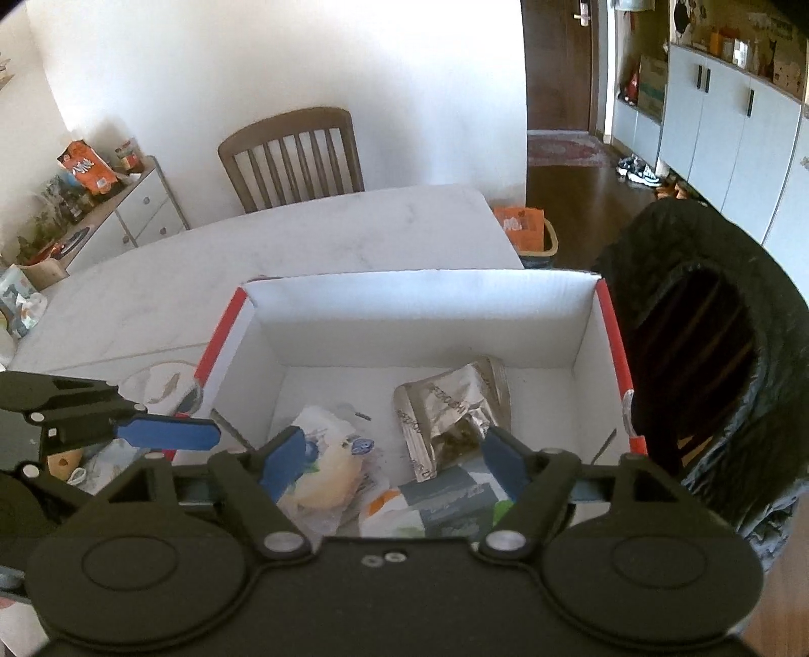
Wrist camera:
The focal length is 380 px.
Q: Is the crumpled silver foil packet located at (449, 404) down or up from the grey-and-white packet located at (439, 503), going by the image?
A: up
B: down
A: A
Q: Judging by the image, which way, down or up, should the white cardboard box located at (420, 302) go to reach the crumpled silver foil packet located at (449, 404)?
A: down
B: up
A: A
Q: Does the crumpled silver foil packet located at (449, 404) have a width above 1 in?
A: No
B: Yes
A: B
